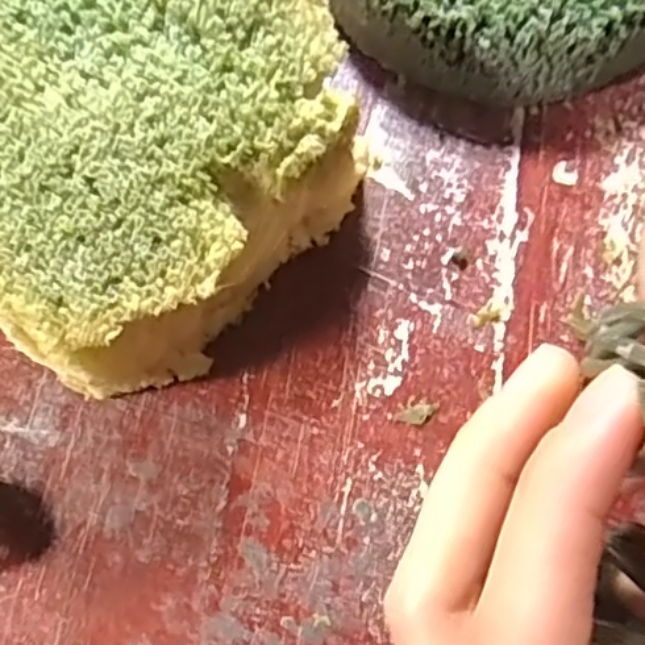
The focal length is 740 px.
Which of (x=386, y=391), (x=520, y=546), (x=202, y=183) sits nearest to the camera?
(x=520, y=546)

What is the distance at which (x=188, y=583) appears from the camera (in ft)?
0.559

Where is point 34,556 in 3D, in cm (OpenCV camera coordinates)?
(-7.0, 5.7, 17.0)

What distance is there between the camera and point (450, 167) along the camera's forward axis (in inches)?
8.10

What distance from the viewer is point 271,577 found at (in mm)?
172

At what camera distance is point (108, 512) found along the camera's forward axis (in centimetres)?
17.4

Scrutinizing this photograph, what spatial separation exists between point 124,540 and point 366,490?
0.198 ft

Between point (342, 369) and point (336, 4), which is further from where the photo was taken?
point (336, 4)

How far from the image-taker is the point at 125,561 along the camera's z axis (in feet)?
0.562

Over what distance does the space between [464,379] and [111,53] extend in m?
0.112

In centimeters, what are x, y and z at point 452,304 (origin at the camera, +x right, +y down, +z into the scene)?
(3.3, -0.4, 19.4)

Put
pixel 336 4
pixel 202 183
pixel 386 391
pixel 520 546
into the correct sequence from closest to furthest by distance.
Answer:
pixel 520 546 < pixel 202 183 < pixel 386 391 < pixel 336 4

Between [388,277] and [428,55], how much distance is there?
0.058 meters

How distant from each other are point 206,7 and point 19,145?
1.99 inches

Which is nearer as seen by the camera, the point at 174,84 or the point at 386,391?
the point at 174,84

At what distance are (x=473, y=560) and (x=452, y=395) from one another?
2.86 inches

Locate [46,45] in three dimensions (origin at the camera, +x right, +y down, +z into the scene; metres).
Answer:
(-0.060, -0.059, 0.163)

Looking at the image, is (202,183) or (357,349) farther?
(357,349)

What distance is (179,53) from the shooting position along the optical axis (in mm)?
166

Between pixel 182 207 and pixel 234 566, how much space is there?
0.085m

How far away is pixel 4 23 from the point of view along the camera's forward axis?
6.45 inches

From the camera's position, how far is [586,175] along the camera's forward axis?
0.679ft

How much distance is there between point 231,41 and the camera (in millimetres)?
167
